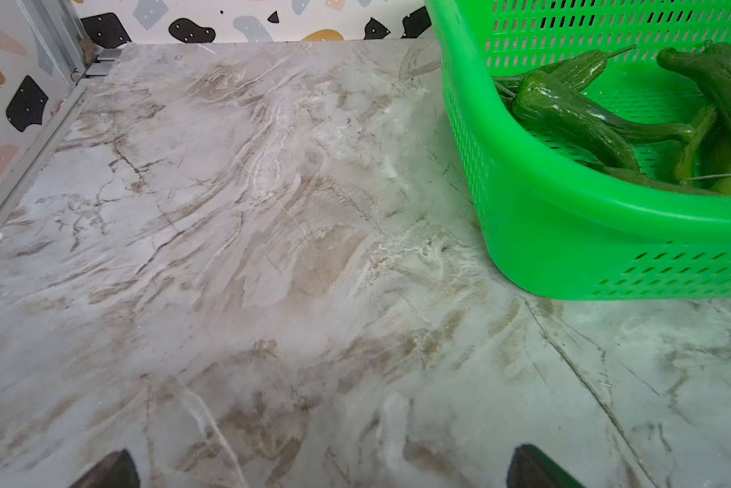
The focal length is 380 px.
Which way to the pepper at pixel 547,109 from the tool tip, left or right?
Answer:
right
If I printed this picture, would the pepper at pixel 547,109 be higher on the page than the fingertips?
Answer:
Yes.
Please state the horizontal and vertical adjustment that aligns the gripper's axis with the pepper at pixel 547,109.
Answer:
Shift 5.7 in right and 2.1 in up.
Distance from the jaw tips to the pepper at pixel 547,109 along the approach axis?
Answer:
Estimated 7.7 in.
